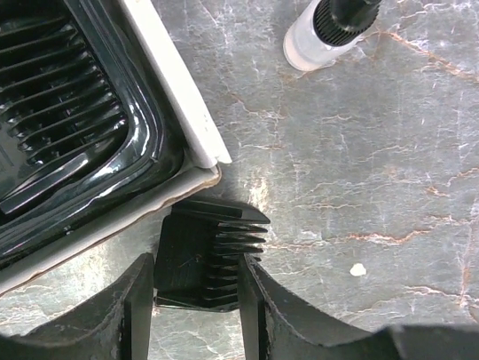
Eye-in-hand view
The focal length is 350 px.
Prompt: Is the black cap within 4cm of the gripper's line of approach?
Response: No.

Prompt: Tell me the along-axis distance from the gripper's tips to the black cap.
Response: Depth-wise, along the approach, the black cap lies in front of the fingers by 2.9cm.

